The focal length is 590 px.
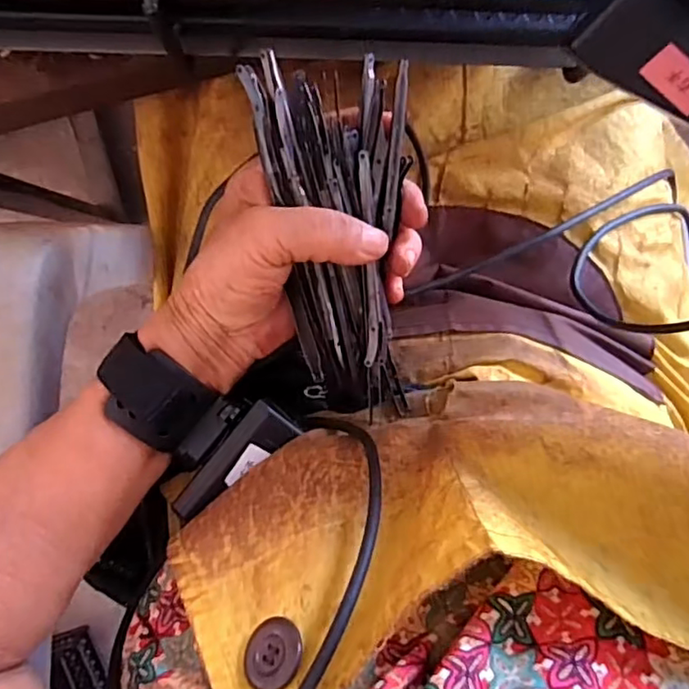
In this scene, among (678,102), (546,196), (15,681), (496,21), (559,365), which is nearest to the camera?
(678,102)

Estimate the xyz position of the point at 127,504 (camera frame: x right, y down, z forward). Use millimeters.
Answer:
(-97, 71, 265)

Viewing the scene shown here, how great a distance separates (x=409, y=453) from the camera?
0.873 ft

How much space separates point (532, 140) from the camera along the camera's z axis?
0.371 m

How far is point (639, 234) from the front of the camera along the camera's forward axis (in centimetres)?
38.1

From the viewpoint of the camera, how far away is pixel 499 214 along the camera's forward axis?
0.379m

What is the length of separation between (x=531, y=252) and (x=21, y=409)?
0.297 m

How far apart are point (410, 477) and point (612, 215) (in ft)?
0.745

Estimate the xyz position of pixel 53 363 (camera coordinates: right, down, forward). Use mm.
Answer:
(-148, 10, 302)

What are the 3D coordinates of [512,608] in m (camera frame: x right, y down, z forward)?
(0.058, 0.092, 0.206)

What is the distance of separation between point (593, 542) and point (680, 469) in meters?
0.063

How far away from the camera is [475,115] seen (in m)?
0.392

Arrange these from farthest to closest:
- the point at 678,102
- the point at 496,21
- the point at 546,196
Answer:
the point at 546,196 > the point at 496,21 > the point at 678,102

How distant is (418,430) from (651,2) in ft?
0.601

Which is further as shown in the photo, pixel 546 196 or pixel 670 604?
pixel 546 196

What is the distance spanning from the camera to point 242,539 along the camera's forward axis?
0.243 metres

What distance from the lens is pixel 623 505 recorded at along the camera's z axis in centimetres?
24.1

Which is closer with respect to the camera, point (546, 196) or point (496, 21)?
point (496, 21)

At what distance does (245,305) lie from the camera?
25.3cm

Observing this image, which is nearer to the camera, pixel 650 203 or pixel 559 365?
pixel 559 365

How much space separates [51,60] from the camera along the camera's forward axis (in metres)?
0.345

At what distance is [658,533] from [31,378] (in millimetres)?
285

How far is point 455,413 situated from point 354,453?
0.056m
